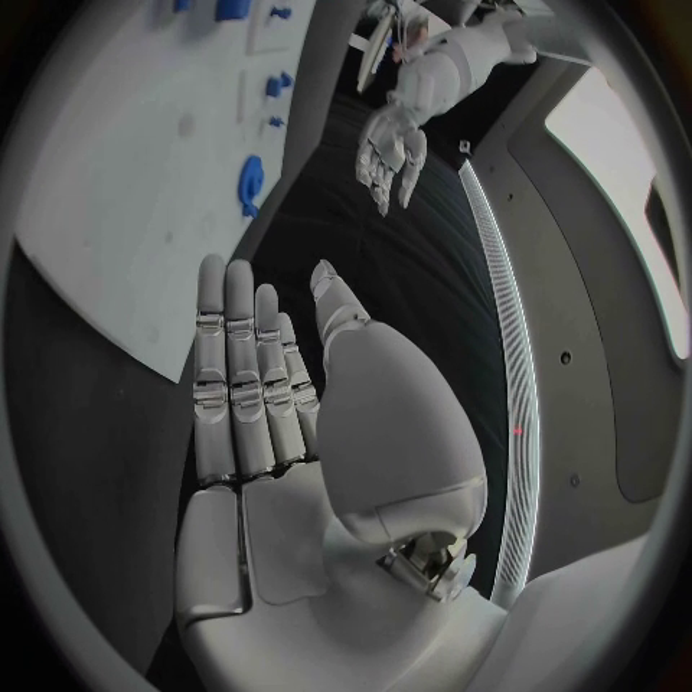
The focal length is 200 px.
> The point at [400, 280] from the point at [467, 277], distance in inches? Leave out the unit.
29.7
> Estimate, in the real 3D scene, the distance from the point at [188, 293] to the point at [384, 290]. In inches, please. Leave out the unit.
30.9
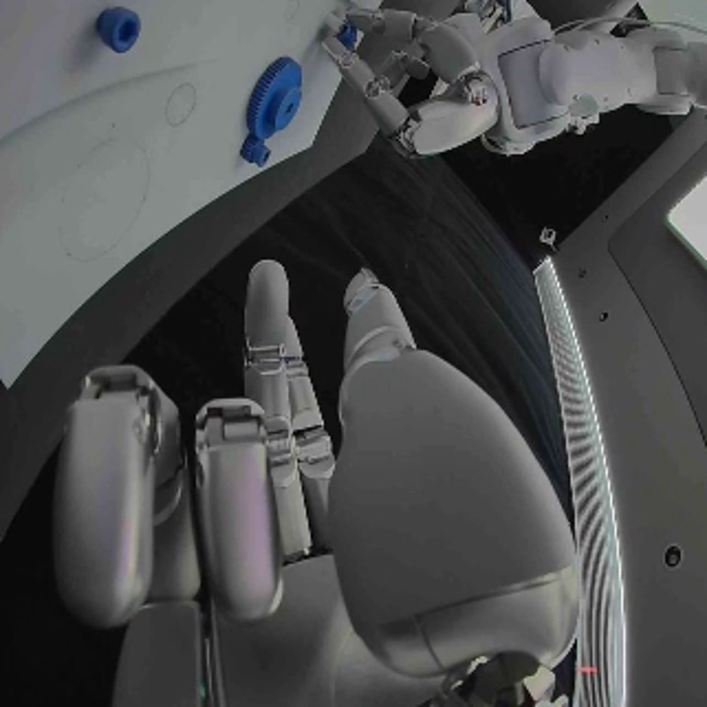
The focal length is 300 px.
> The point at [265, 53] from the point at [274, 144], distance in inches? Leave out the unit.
4.5
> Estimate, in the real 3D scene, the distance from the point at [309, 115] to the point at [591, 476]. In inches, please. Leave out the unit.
72.2
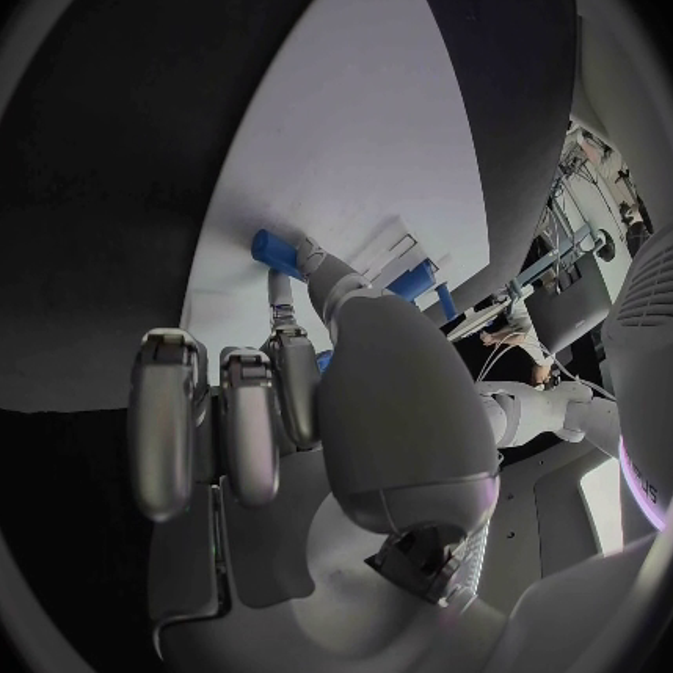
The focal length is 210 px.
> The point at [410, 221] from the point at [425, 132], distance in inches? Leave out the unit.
2.5
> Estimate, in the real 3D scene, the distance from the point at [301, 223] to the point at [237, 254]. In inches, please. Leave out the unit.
1.6
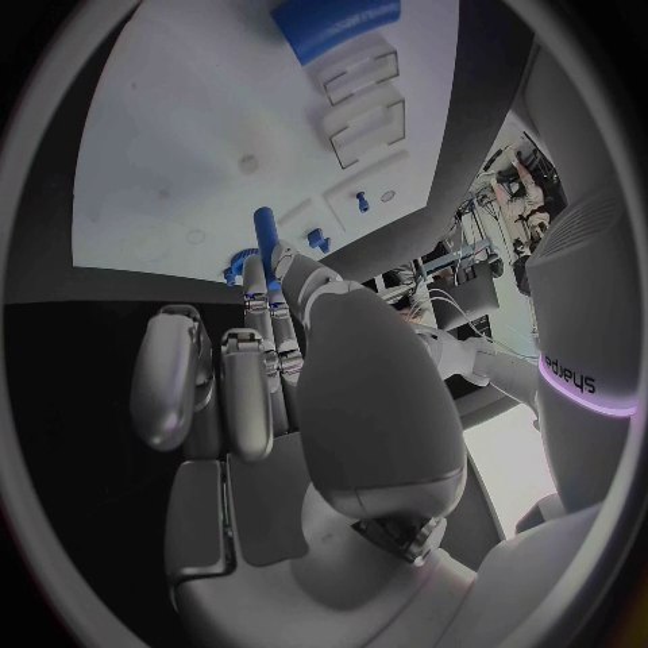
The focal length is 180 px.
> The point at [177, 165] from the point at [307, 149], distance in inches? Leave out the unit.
4.5
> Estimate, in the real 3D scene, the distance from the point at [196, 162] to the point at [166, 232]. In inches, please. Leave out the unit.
3.5
